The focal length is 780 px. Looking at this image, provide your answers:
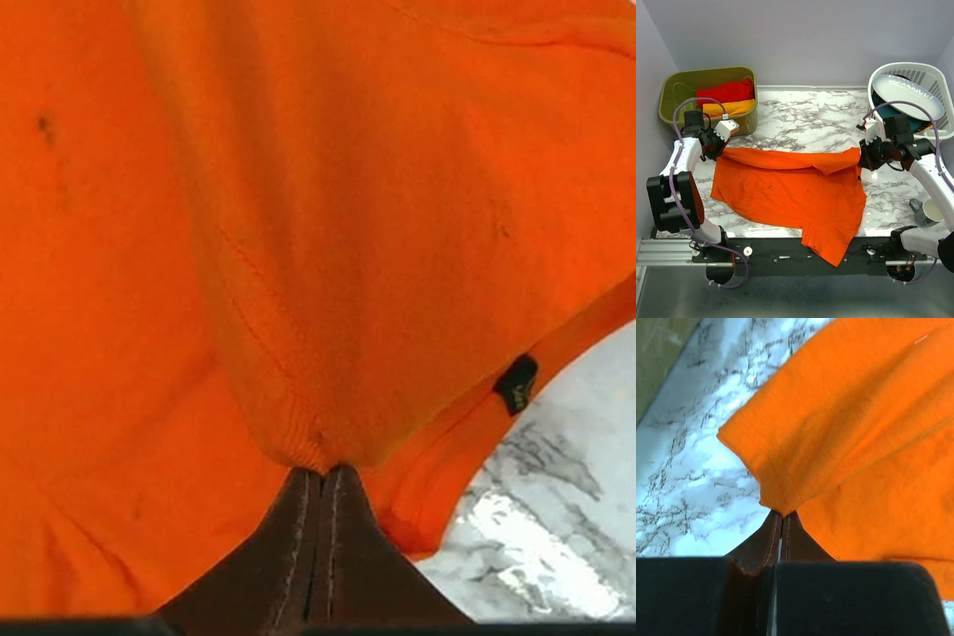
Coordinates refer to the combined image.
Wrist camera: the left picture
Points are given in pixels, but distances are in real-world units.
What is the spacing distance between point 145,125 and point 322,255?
0.424 feet

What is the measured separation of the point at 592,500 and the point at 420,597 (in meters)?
0.225

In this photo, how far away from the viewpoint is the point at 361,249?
215 mm

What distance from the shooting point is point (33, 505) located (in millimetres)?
340

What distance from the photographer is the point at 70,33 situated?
0.311 m

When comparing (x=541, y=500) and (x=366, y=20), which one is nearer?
(x=366, y=20)

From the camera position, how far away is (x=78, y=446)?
1.088 ft

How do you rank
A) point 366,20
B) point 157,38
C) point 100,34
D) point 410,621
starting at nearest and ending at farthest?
point 410,621 → point 157,38 → point 366,20 → point 100,34

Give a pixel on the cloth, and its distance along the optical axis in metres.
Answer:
(314, 299), 0.202 metres

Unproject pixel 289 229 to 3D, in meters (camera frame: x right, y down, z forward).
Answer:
(-0.007, -0.023, 0.205)

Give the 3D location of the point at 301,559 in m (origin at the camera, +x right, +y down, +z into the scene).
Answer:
(-0.002, 0.030, 0.097)

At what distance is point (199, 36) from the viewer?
21.9 centimetres

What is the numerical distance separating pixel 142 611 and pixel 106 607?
0.017m

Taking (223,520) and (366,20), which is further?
(223,520)

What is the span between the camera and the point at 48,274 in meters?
0.326

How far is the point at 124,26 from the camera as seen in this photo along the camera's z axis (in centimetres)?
30.3

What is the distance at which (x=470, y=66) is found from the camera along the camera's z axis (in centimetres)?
24.3

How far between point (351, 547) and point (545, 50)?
0.631ft
